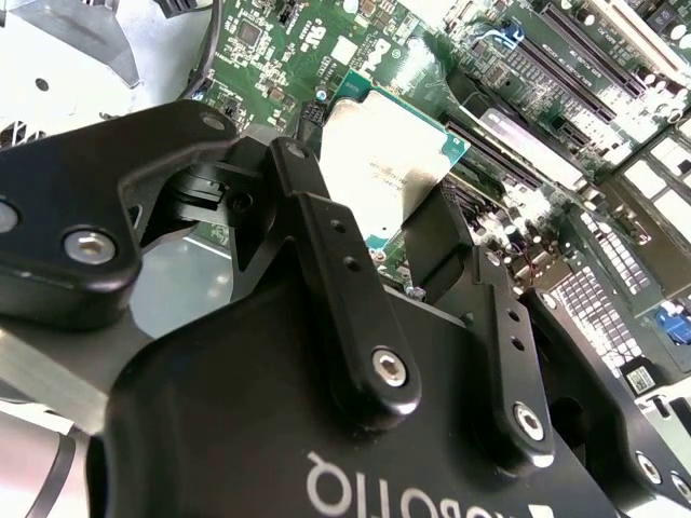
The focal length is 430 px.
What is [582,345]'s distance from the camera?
11.8 cm

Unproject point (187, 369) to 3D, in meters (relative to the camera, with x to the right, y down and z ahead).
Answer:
(-0.022, 0.016, 0.061)

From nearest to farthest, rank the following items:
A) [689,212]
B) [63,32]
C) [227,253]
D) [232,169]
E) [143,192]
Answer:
1. [143,192]
2. [232,169]
3. [63,32]
4. [689,212]
5. [227,253]

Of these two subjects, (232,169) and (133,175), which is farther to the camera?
(232,169)

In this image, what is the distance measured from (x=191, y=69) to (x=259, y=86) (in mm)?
46

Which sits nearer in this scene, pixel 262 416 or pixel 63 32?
pixel 262 416

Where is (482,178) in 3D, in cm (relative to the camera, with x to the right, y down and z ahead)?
(10.2, -5.8, 31.5)

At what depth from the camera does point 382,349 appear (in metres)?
0.07

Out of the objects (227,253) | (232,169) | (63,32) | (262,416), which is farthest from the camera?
(227,253)

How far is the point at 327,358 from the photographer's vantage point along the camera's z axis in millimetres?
72

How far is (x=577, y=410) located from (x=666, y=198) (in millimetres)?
232

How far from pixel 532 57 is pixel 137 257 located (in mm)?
264

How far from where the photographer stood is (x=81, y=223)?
0.07 meters

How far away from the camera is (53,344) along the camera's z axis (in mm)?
62

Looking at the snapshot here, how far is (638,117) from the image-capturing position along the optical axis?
11.16 inches

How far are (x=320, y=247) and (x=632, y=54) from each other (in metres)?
0.28

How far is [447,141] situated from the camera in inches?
5.58

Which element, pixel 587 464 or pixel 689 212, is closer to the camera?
pixel 587 464

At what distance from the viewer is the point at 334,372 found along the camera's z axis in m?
0.07

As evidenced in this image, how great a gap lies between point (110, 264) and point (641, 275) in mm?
296

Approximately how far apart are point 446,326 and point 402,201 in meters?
0.07

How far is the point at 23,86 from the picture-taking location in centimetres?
19.4

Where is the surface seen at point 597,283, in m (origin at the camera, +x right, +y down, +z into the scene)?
(0.185, 0.019, 0.309)
